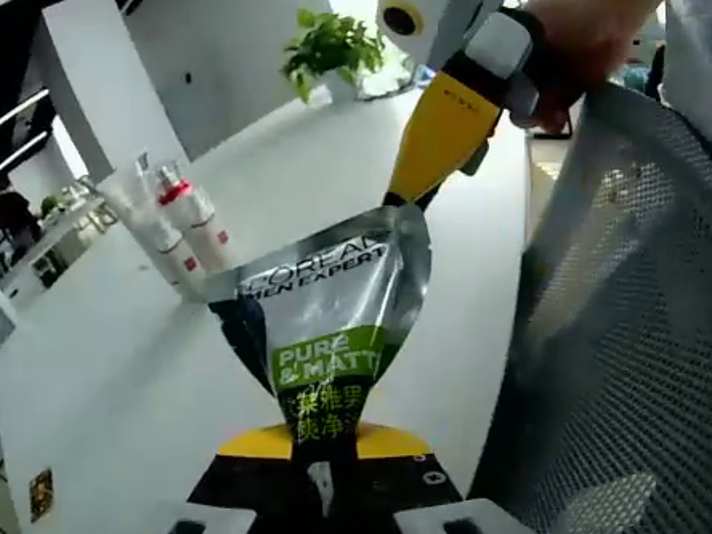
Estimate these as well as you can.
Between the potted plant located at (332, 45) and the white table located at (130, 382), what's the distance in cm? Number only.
110.7
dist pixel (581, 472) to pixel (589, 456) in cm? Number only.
0.8
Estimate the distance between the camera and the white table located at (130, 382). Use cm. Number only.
30.3
